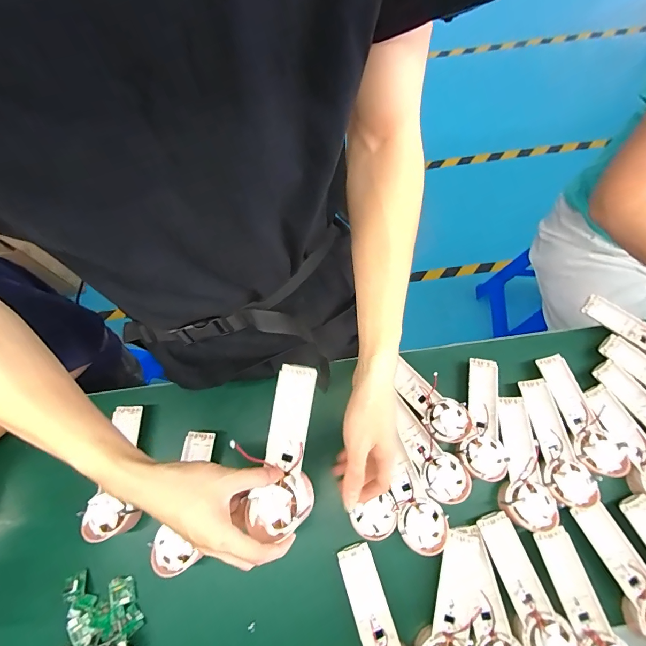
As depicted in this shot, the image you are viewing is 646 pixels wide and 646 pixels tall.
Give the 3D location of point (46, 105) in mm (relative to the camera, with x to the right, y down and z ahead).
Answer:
(-129, -101, 167)

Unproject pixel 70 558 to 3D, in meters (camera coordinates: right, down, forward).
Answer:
(-0.395, 0.368, 0.562)

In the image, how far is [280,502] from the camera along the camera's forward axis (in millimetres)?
369

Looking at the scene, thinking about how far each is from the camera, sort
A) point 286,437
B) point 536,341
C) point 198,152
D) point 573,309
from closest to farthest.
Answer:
point 198,152 → point 286,437 → point 536,341 → point 573,309

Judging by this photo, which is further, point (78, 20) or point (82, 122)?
point (82, 122)

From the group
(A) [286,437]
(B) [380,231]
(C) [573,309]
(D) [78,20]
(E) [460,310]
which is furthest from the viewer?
(E) [460,310]

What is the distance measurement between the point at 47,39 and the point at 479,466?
57.3 centimetres

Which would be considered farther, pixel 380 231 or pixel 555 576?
pixel 555 576

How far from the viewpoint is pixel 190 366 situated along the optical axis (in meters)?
0.419

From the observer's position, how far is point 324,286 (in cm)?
42.6

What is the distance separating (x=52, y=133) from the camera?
0.582 feet

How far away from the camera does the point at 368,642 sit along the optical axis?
1.441 ft

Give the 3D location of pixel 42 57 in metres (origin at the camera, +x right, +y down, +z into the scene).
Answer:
(-0.119, -0.112, 0.152)

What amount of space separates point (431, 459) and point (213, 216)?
0.447 m

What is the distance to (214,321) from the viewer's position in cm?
37.7

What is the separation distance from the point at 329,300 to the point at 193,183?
0.246 meters

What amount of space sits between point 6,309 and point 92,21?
29.1 cm

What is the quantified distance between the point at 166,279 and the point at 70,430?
152mm

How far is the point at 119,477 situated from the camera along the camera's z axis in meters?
0.302

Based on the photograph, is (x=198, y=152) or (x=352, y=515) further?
(x=352, y=515)

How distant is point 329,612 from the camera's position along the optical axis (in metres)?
0.509

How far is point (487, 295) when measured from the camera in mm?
1437

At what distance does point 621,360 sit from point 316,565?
57.9 centimetres
